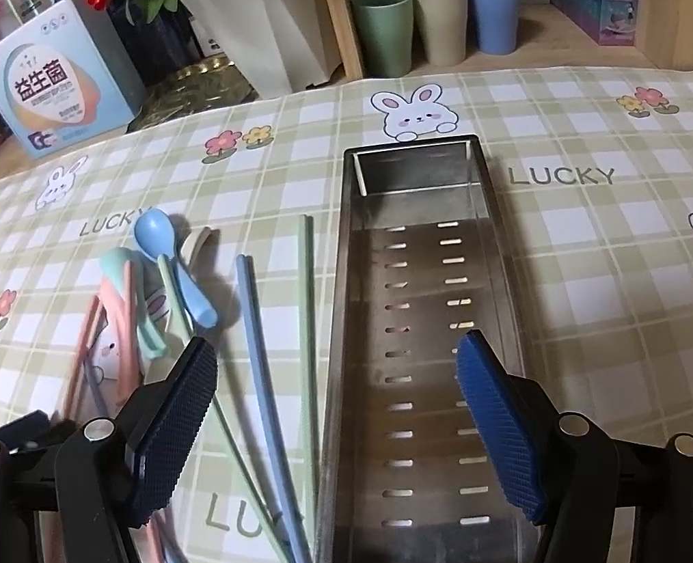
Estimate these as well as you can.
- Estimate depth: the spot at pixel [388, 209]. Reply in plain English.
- The distance from the camera to the spot at pixel [388, 209] is 12 in.
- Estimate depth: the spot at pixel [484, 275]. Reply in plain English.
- The distance from the camera to the spot at pixel [484, 275] is 10 in.
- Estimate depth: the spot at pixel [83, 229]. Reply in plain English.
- The distance from the camera to the spot at pixel [83, 229] is 15 in.
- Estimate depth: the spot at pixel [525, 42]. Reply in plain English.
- The distance from the camera to the spot at pixel [525, 42] is 19 in.
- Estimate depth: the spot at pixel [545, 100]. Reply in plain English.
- The distance from the camera to the spot at pixel [545, 100] is 14 in.
